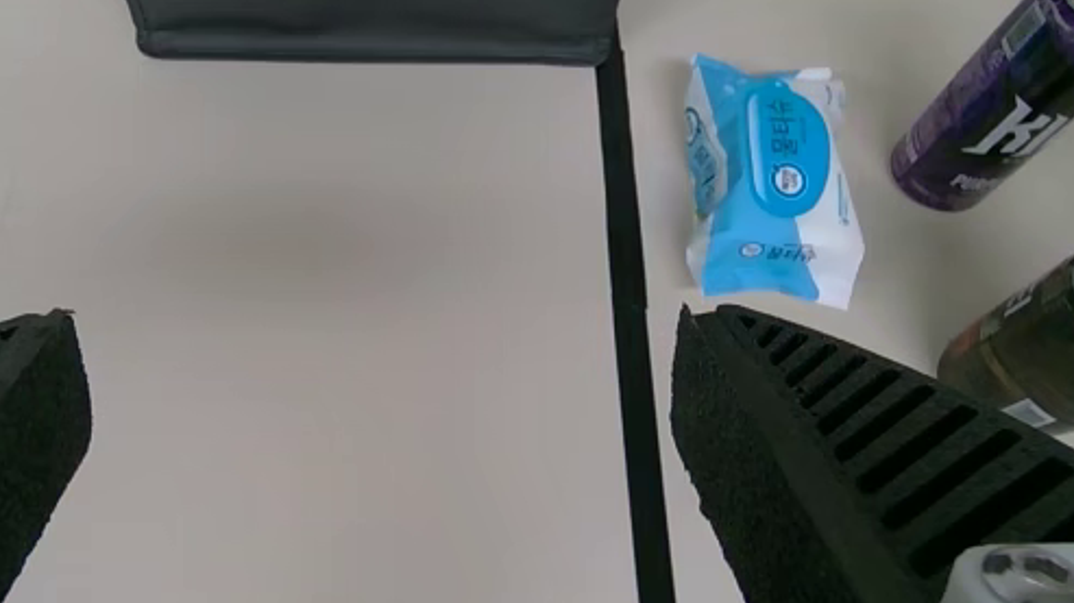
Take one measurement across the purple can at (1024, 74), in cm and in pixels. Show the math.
Real size ≈ 5.5 cm
Edges: (990, 40), (1070, 120)
Apparent size = √((1070 - 990)² + (120 - 40)²) = 113 px
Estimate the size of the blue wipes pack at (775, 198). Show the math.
Real size ≈ 12.0 cm
Edges: (775, 75), (775, 290)
Apparent size = 290 - 75 = 215 px
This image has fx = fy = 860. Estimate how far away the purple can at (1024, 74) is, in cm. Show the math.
Distance from the camera = focal length · real size / apparent size = 860 · 5.5 / 113 = 41.9 cm
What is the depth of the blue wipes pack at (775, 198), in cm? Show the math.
Distance from the camera = focal length · real size / apparent size = 860 · 12.0 / 215 = 48.0 cm
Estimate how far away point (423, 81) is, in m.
0.534
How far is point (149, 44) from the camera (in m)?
0.532
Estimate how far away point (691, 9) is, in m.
0.563
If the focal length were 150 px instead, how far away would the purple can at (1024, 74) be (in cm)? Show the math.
Distance from the camera = focal length · real size / apparent size = 150 · 5.5 / 113 = 7.3 cm
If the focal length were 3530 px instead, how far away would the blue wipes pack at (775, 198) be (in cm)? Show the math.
Distance from the camera = focal length · real size / apparent size = 3530 · 12.0 / 215 = 197.0 cm
